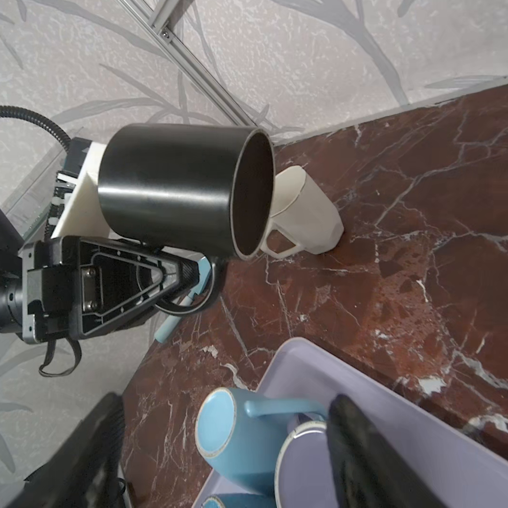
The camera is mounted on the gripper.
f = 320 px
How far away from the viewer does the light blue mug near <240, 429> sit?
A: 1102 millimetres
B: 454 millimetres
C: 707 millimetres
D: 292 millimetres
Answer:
D
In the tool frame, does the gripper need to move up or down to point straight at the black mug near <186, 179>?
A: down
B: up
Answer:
B
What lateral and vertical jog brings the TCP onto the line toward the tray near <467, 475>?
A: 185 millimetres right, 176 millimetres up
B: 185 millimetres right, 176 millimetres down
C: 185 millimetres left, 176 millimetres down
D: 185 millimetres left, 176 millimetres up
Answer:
B
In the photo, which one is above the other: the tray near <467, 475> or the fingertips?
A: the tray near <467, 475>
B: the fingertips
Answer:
B
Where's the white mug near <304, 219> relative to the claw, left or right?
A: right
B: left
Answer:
A
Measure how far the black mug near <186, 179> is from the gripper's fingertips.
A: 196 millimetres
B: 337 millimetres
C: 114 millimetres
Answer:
C
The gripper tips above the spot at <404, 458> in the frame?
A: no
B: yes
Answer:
B
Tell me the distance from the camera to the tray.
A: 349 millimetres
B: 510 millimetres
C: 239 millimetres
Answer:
C
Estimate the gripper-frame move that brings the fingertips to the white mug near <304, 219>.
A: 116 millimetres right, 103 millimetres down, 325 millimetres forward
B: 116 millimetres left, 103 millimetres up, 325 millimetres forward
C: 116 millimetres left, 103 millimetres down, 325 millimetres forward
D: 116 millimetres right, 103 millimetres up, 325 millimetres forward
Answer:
A
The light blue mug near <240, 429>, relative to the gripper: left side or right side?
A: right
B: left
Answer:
A
